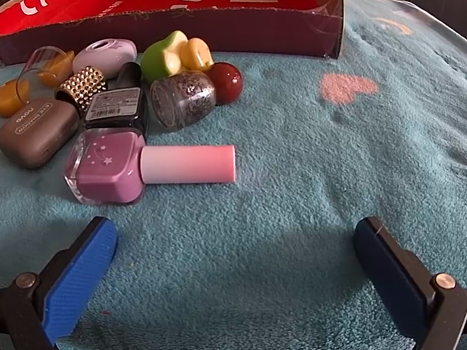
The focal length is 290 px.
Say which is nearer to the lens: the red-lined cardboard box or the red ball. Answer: the red ball
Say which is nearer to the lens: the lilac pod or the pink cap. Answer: the pink cap
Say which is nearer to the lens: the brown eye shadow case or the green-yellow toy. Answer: the brown eye shadow case
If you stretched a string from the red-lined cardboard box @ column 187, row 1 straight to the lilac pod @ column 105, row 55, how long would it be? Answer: 20.9 cm
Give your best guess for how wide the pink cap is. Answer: 1.7 cm
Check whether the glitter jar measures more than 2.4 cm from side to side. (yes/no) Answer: yes
